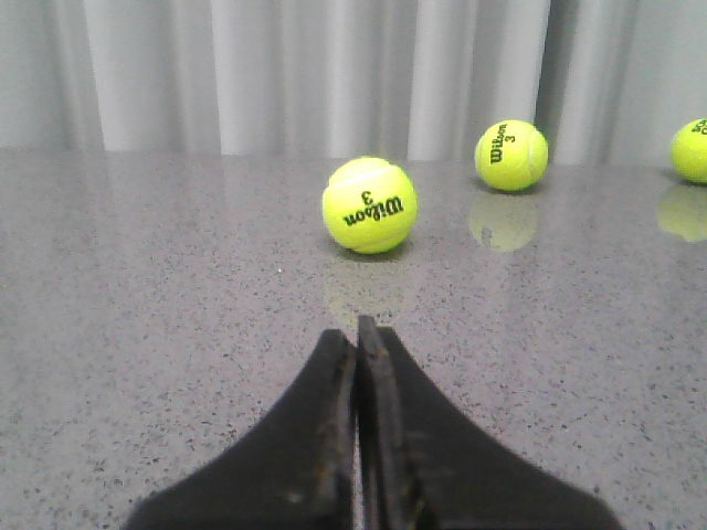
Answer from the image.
[INFO] the ball at pixel (370, 205) grip opening: 67 millimetres
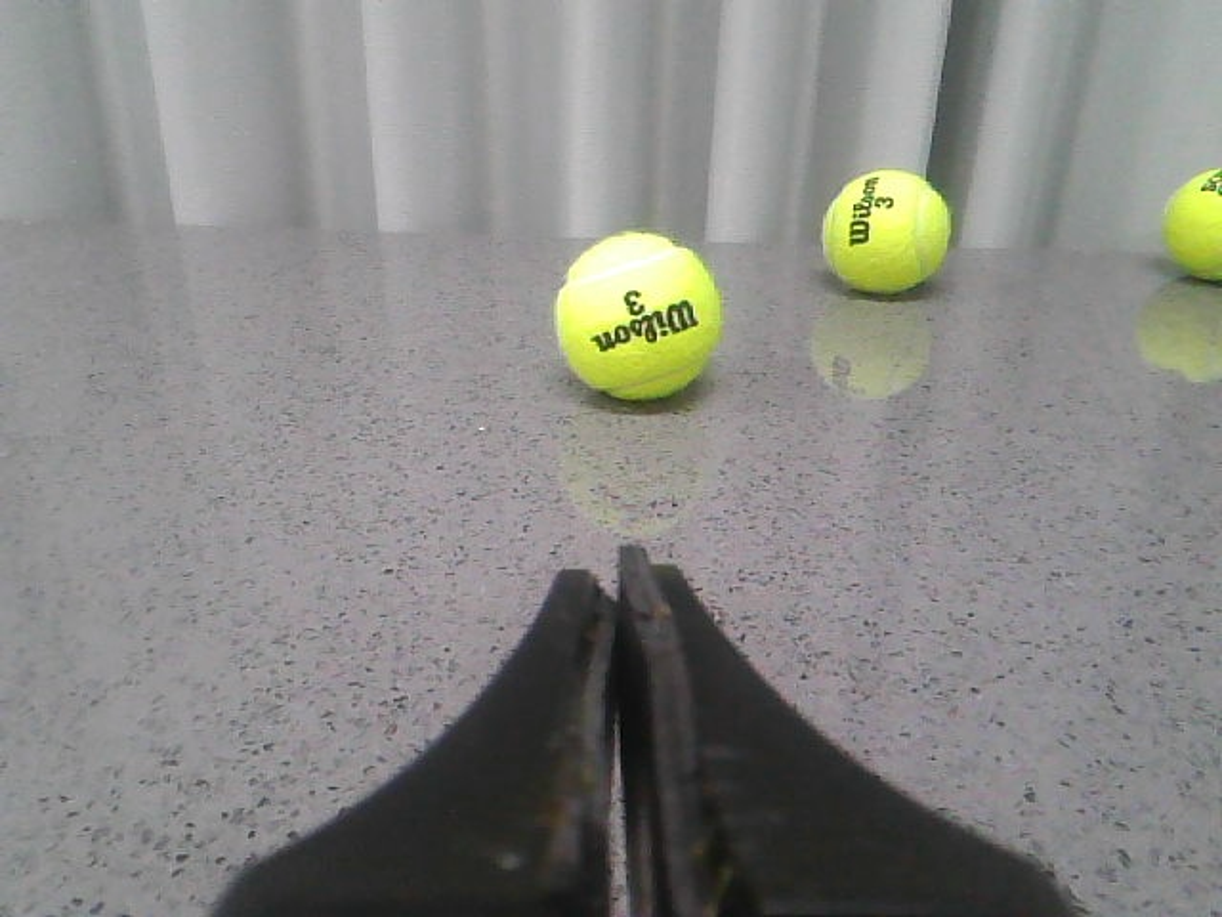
[INFO] the tennis ball at pixel (638, 316) grip opening: 68 millimetres
